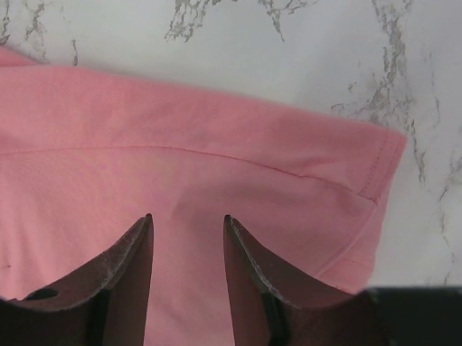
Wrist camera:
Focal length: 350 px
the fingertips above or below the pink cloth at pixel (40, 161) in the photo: Below
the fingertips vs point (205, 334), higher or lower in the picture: Higher
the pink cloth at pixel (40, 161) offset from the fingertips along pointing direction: 4 cm
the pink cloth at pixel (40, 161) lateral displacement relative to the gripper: Left 7 cm
